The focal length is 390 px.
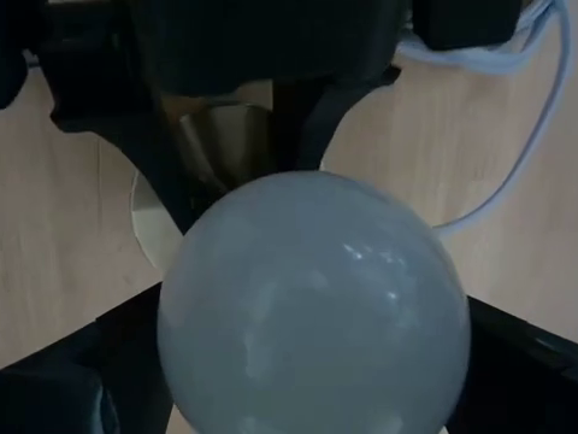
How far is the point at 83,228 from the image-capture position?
18.7 cm

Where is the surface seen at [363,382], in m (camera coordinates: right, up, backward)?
(0.012, -0.027, -0.066)

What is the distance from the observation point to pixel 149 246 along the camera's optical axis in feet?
0.646

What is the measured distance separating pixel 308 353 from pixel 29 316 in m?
0.187

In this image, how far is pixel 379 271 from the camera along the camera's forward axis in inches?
2.65

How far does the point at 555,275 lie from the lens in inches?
11.22

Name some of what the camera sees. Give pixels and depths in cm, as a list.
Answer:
- lightbulb (316,300): 6.5 cm

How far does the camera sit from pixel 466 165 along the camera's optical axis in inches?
9.46

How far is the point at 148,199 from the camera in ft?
0.624

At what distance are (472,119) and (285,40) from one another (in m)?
0.203

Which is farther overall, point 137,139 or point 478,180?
point 478,180

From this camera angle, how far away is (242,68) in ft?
0.211

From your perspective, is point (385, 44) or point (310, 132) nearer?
point (385, 44)

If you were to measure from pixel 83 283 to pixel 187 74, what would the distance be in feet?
0.551

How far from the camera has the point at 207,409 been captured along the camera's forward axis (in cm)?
6.8

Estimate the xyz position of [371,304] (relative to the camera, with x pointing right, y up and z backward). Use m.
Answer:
(0.013, -0.014, -0.066)

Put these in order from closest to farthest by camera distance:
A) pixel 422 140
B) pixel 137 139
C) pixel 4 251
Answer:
pixel 137 139, pixel 4 251, pixel 422 140

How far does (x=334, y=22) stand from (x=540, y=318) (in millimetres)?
304
